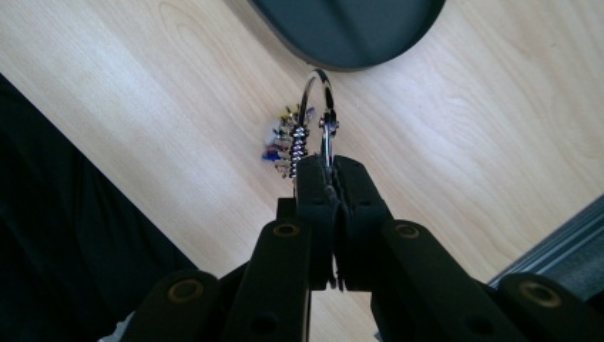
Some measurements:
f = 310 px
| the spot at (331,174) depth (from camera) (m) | 0.107 |
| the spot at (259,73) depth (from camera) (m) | 0.271 |
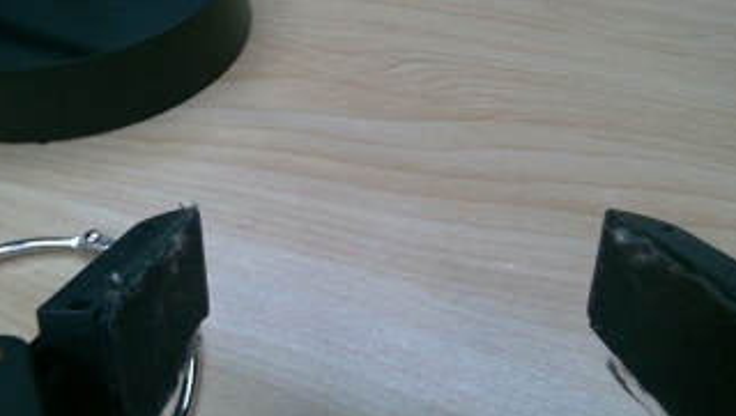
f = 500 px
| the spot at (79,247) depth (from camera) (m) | 0.148 |
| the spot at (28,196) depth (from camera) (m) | 0.162 |
